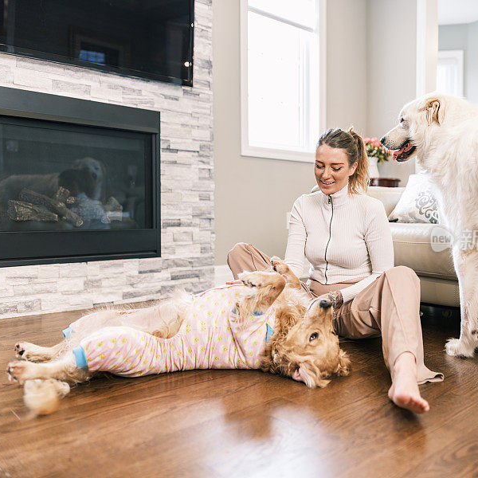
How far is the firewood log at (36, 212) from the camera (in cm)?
271.3
